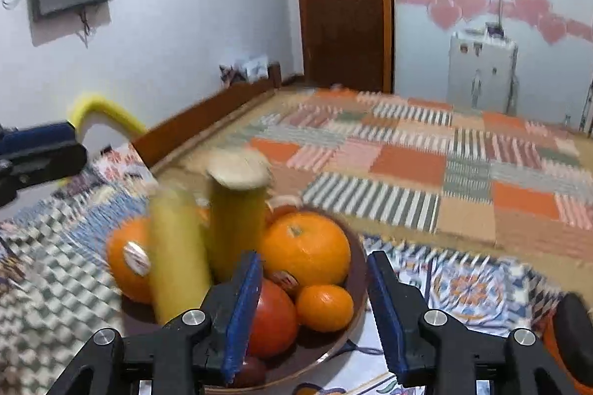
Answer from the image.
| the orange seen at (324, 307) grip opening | 1.3 inches. |
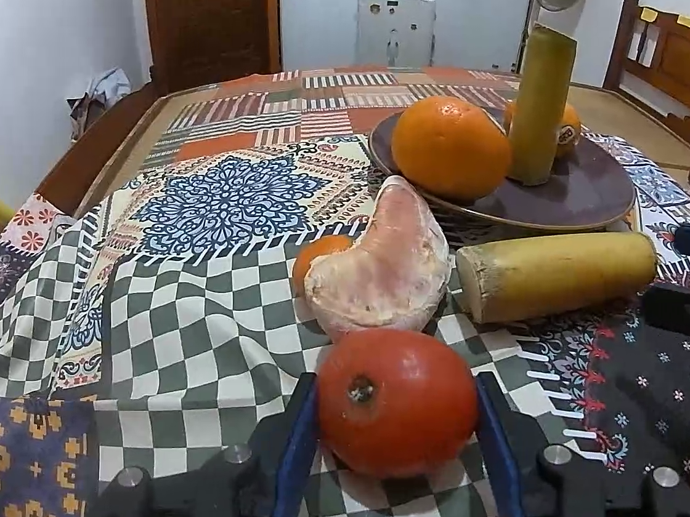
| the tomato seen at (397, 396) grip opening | 1.8 inches. |
